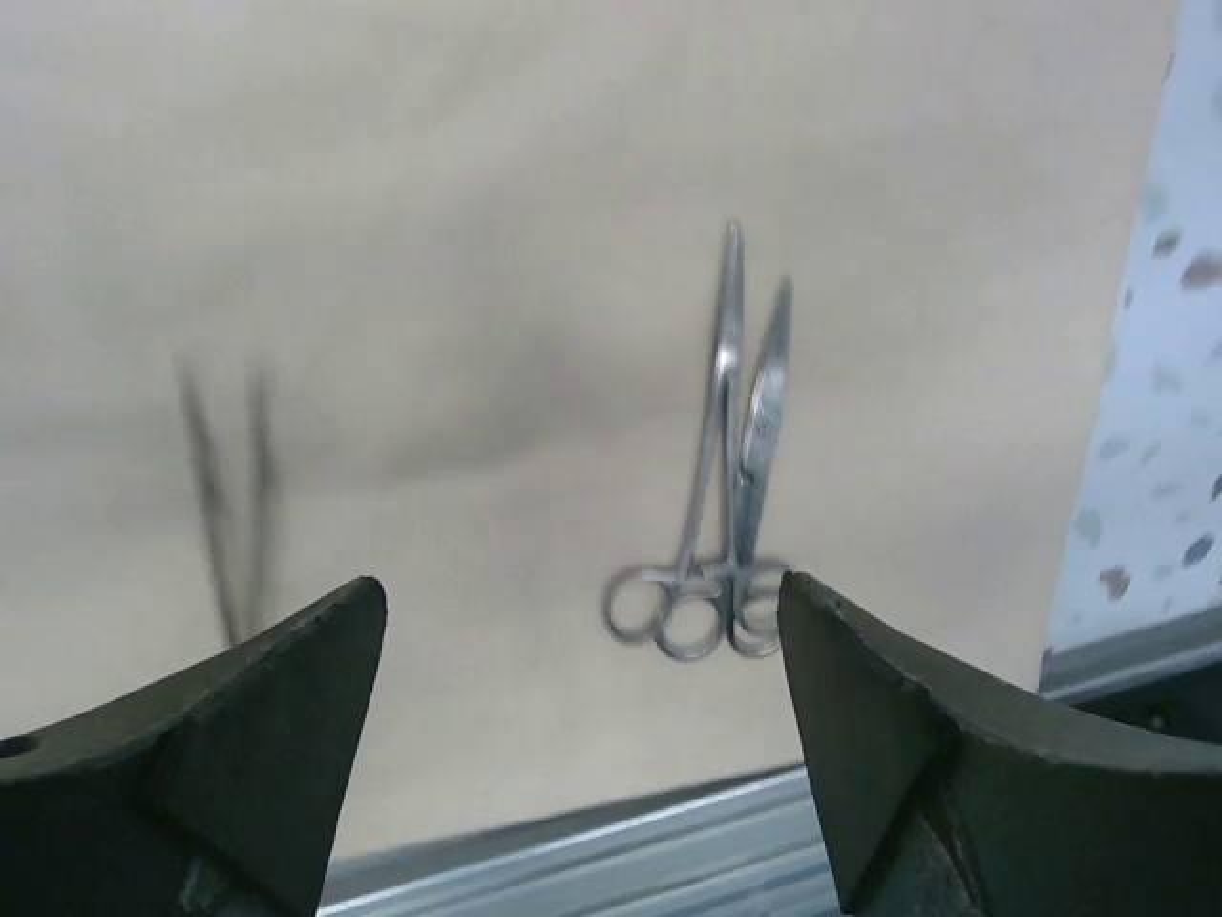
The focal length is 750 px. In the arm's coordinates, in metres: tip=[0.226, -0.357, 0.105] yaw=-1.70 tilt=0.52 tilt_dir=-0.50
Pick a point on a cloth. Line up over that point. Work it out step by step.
Cloth: at (447, 211)
Going straight down, the gripper lands at: (534, 446)
Offset right in the picture: about -0.022 m
Offset up in the picture: about 0.068 m
Picture right, in the arm's axes = (cos(yaw), sin(yaw)) = (cos(-1.70), sin(-1.70)) = (-0.129, -0.992)
Picture up, in the arm's axes = (-sin(yaw), cos(yaw)) = (0.992, -0.129)
Move = offset right * picture right + offset up * picture up = -0.022 * (-0.129, -0.992) + 0.068 * (0.992, -0.129) = (0.070, 0.013) m
Goal = tip + move = (0.226, -0.357) + (0.070, 0.013) = (0.296, -0.344) m
Distance to move = sqrt(0.070^2 + 0.013^2) = 0.071 m
Lined up before moving (within 0.02 m)? 0.071 >= 0.02, so no
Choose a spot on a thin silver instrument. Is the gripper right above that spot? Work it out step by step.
Thin silver instrument: at (239, 562)
Going straight down, the gripper lands at: (534, 446)
Offset right in the picture: about -0.089 m
Offset up in the picture: about -0.031 m
Picture right, in the arm's axes = (cos(yaw), sin(yaw)) = (cos(-1.70), sin(-1.70)) = (-0.129, -0.992)
Picture up, in the arm's axes = (-sin(yaw), cos(yaw)) = (0.992, -0.129)
Move = offset right * picture right + offset up * picture up = -0.089 * (-0.129, -0.992) + (-0.031) * (0.992, -0.129) = (-0.019, 0.092) m
Goal = tip + move = (0.226, -0.357) + (-0.019, 0.092) = (0.207, -0.265) m
Distance to move = sqrt((-0.019)^2 + 0.092^2) = 0.094 m
Lined up (within 0.02 m)? 0.094 >= 0.02, so no
